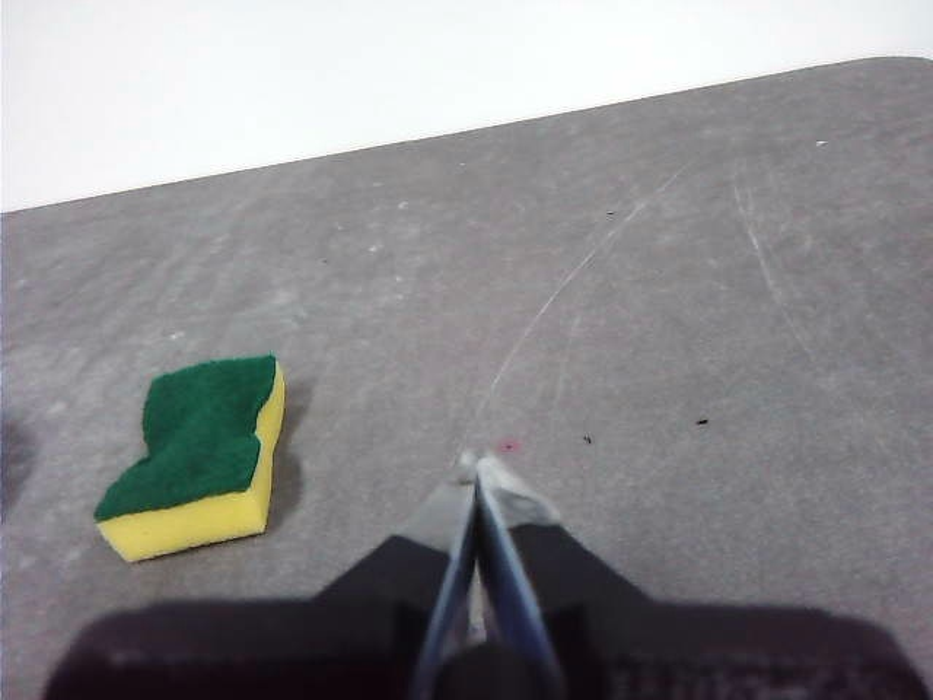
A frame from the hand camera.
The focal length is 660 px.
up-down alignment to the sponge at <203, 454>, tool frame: down: 7.6 centimeters
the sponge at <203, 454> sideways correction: left: 12.0 centimeters
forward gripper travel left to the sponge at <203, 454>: 13.9 centimeters
